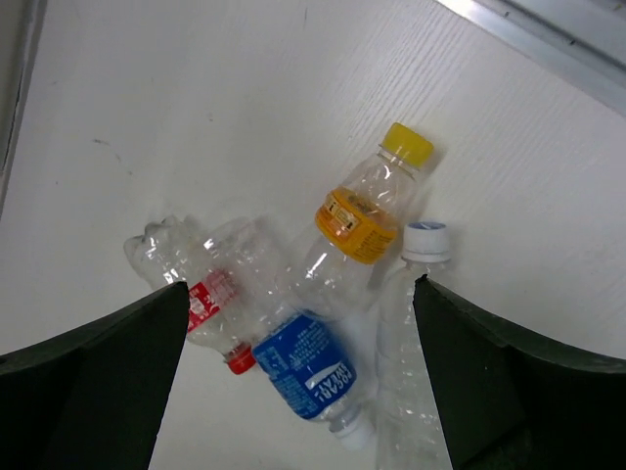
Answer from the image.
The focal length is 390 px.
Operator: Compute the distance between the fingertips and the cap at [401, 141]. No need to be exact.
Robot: about 14 cm
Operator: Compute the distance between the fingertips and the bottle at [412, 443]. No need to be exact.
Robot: about 25 cm
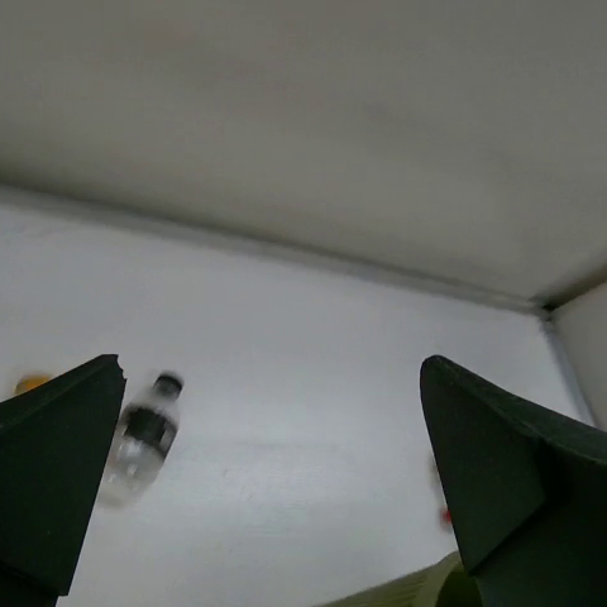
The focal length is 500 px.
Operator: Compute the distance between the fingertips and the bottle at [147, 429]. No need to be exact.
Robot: about 40 cm
